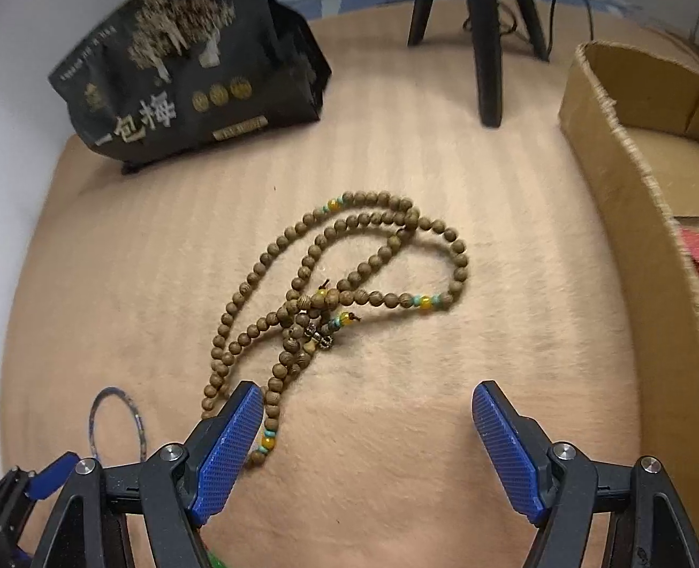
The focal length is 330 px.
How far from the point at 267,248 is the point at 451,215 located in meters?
0.098

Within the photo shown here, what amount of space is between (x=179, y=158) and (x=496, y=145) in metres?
0.250

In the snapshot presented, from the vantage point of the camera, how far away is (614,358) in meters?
0.110

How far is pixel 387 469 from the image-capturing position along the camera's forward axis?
0.122 m

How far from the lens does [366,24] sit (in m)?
0.267

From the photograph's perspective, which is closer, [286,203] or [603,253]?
[603,253]

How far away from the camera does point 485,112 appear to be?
179 mm

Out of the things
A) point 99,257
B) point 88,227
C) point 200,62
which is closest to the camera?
point 200,62

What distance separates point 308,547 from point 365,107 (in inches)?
10.40

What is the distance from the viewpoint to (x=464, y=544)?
0.328 ft

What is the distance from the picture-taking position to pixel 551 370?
11.9 cm

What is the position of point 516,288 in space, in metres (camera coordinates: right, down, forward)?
(0.076, 0.001, 0.137)

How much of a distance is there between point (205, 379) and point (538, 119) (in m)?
0.259

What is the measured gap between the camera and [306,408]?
142 mm

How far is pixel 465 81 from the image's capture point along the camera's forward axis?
0.657ft

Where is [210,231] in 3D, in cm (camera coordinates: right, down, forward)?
(-9.1, -3.5, 20.0)

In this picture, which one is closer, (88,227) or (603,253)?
(603,253)

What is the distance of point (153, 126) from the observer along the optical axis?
0.216 metres

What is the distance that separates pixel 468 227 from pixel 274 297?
104mm

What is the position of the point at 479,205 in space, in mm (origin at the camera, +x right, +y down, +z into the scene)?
(67, -41, 158)

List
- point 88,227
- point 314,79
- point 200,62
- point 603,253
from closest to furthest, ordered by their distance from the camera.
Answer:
point 603,253, point 200,62, point 314,79, point 88,227

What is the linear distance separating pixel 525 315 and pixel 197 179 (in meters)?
0.237

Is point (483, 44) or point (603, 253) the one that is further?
point (483, 44)
